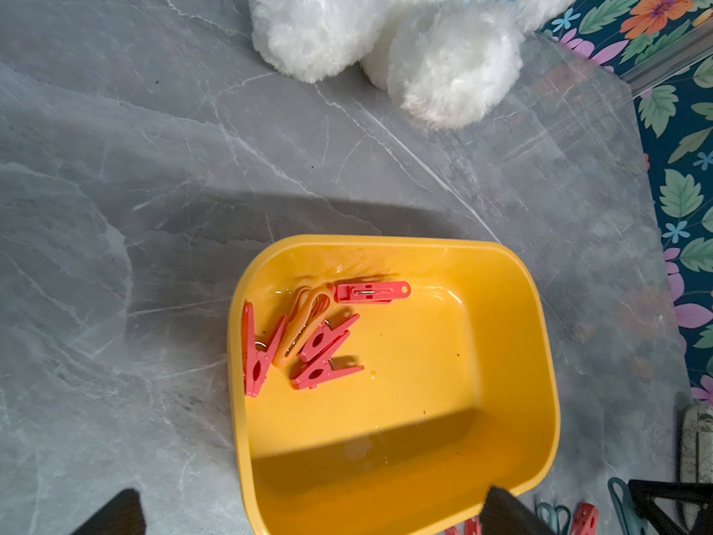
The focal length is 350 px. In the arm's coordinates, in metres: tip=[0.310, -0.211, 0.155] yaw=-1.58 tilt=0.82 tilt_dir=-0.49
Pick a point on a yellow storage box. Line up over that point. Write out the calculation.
Yellow storage box: at (534, 340)
Where the gripper would land: (248, 463)
Gap right in the image ≈ 0.211 m
Gap up in the image ≈ 0.064 m
Image right, in the arm's axes = (cos(yaw), sin(yaw)) = (cos(-1.58), sin(-1.58)) = (-0.009, -1.000)
Image up, in the arm's axes = (-sin(yaw), cos(yaw)) = (1.000, -0.009)
Move = gap right × image right + gap up × image up = 0.211 × (-0.009, -1.000) + 0.064 × (1.000, -0.009) = (0.062, -0.212) m
Target = tip + move = (0.310, -0.211) + (0.062, -0.212) = (0.372, -0.423) m
Distance to move = √(0.062² + (-0.212)²) = 0.221 m
Lined up before moving (within 0.02 m)? 0.221 ≥ 0.02, so no
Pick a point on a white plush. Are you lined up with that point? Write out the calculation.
White plush: at (431, 51)
Where the gripper would land: (248, 463)
Gap right in the image ≈ 0.084 m
Gap up in the image ≈ 0.207 m
Image right, in the arm's axes = (cos(yaw), sin(yaw)) = (cos(-1.58), sin(-1.58)) = (-0.009, -1.000)
Image up, in the arm's axes = (-sin(yaw), cos(yaw)) = (1.000, -0.009)
Move = gap right × image right + gap up × image up = 0.084 × (-0.009, -1.000) + 0.207 × (1.000, -0.009) = (0.206, -0.086) m
Target = tip + move = (0.310, -0.211) + (0.206, -0.086) = (0.516, -0.297) m
Distance to move = √(0.206² + (-0.086)²) = 0.223 m
Lined up (within 0.02 m)? 0.223 ≥ 0.02, so no
